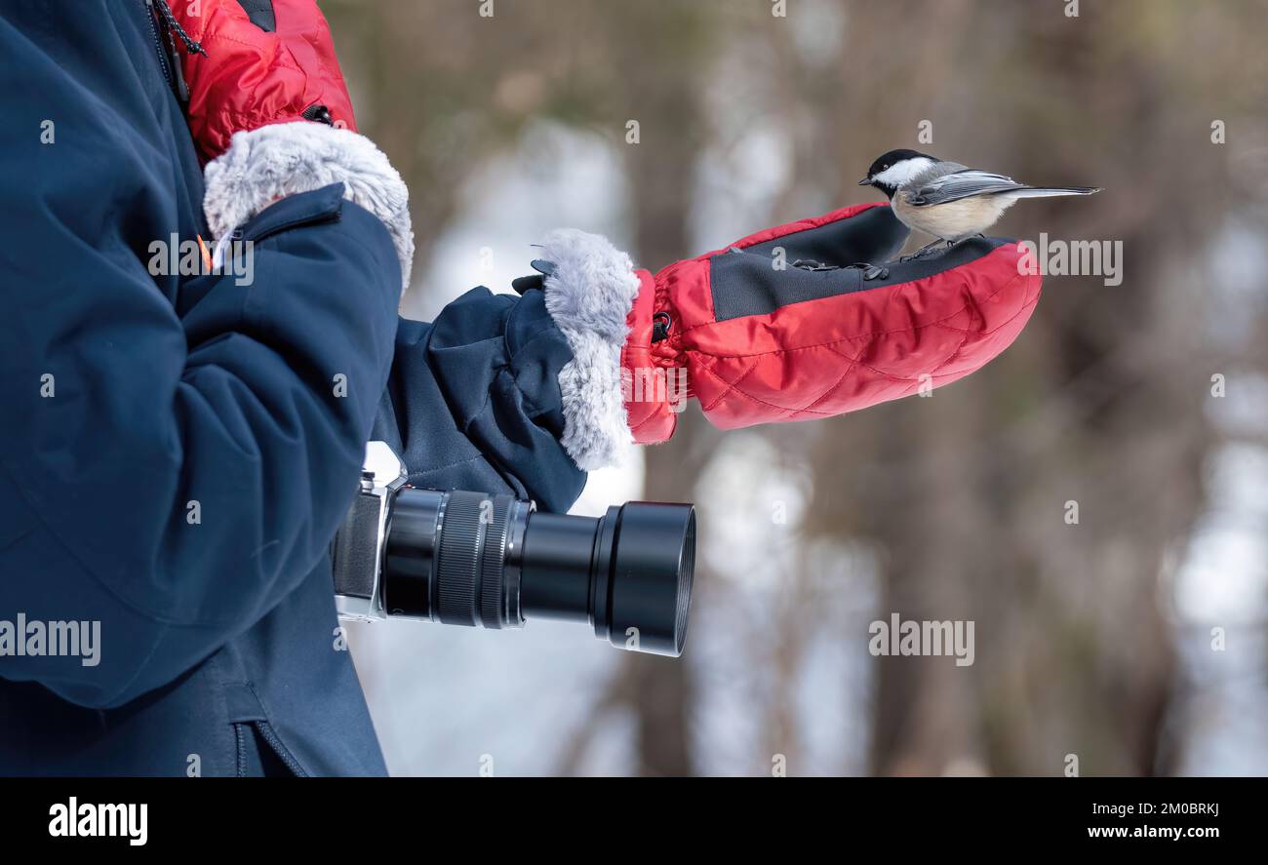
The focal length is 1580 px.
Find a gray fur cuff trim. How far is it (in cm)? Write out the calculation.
Location: (592, 342)
Edge pixels: (582, 231), (600, 467)
Apparent span = √((600 − 582)² + (467 − 231)²) = 237 px
Actual span ≈ 12.6 cm
Depth = focal length × actual span / apparent span = 1580 × 12.6 / 237 = 84.0 cm
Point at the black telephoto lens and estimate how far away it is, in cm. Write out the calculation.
Location: (543, 566)
Edge pixels: (385, 551), (690, 581)
Apparent span = √((690 − 385)² + (581 − 551)²) = 306 px
Actual span ≈ 15.5 cm
Depth = focal length × actual span / apparent span = 1580 × 15.5 / 306 = 80.0 cm
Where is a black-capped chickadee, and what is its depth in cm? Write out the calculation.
Location: (950, 193)
Edge pixels: (858, 182), (1099, 190)
Apparent span = √((1099 − 858)² + (190 − 182)²) = 241 px
Actual span ≈ 13.6 cm
Depth = focal length × actual span / apparent span = 1580 × 13.6 / 241 = 89.2 cm
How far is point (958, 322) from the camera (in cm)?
83.2
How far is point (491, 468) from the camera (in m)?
0.853
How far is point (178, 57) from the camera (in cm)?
81.9
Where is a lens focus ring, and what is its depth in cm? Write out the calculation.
Location: (494, 564)
Edge pixels: (490, 627), (498, 496)
Apparent span = √((498 − 490)² + (627 − 496)²) = 131 px
Actual span ≈ 6.6 cm
Depth = focal length × actual span / apparent span = 1580 × 6.6 / 131 = 79.6 cm
